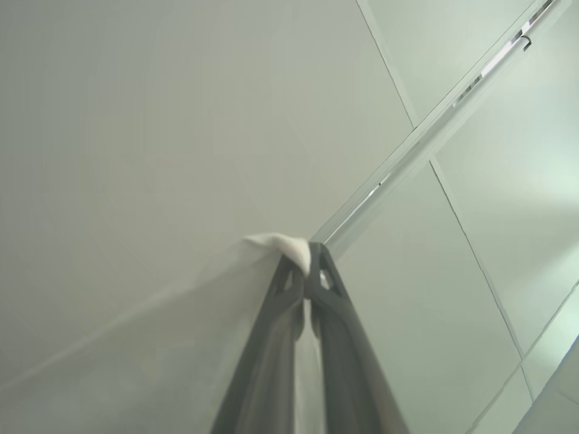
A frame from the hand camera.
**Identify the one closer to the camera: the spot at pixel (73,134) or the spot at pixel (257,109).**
the spot at pixel (73,134)

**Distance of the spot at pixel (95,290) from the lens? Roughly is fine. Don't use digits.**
forty-one centimetres

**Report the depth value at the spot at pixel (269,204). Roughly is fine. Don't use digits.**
forty-six centimetres

